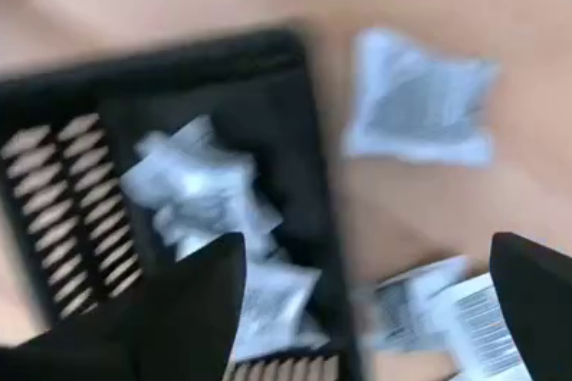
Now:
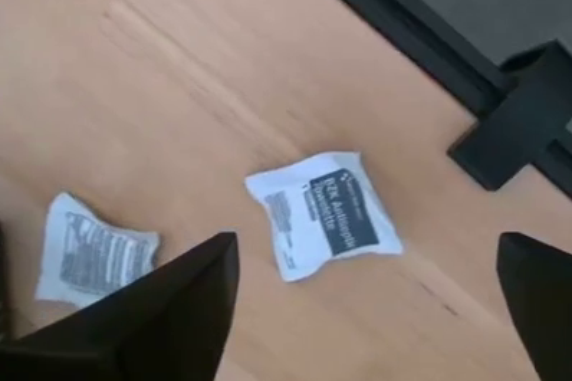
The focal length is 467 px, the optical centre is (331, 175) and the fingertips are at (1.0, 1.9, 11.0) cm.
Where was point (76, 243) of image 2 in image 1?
[391, 85]
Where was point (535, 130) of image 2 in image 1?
out of view
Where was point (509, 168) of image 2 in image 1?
out of view
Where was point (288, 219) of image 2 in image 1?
out of view
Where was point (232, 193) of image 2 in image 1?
out of view
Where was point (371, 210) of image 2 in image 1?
out of view
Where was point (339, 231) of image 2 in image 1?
out of view
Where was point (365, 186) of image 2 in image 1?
out of view
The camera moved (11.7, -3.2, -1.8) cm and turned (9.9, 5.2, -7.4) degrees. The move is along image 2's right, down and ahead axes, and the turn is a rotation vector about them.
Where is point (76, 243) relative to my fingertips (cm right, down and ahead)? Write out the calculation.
In image 1: (391, 85)
Lens distortion: small
Without the rotation = (391, 85) rotated by (-9.9, -5.2, 7.4) degrees = (353, 173)
Shift in x = 353 − 76 = 277 px
Pixels from centre = 353 − 331 = 22 px
Depth = (focal length × move right − pixels from centre × move ahead) ÷ shift = (467 × 11.7 − 22 × (-1.8)) ÷ 277 = (5463.9 − (-39.6)) ÷ 277 = 5503.5 ÷ 277 = 19.9 cm
Right of the camera = (x − centre x) × depth ÷ focal length = (76 − 331) × 19.9 ÷ 467 = -10.9 cm
Down from the camera = (y − centre y) × depth ÷ focal length = (243 − 175) × 19.9 ÷ 467 = 2.9 cm
From the fingertips = (right, down, depth) − fingertips = (-10.9, 2.9, 19.9) − (1.0, 1.9, 11.0) = (-11.9, 1.0, 8.9) cm
Is that point where the fingertips would close? no
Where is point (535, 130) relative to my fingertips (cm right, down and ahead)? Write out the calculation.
In image 1: out of view, so can't triangulate
Depth ≈ 18.3 cm
Right of the camera = (x − centre x) × depth ÷ focal length = (535 − 331) × 18.3 ÷ 467 = 8.0 cm
Down from the camera = (y − centre y) × depth ÷ focal length = (130 − 175) × 18.3 ÷ 467 = -1.8 cm
From the fingertips = (right, down, depth) − fingertips = (8.0, -1.8, 18.3) − (1.0, 1.9, 11.0) = (7.0, -3.7, 7.3) cm
Is that point where the fingertips would close? no
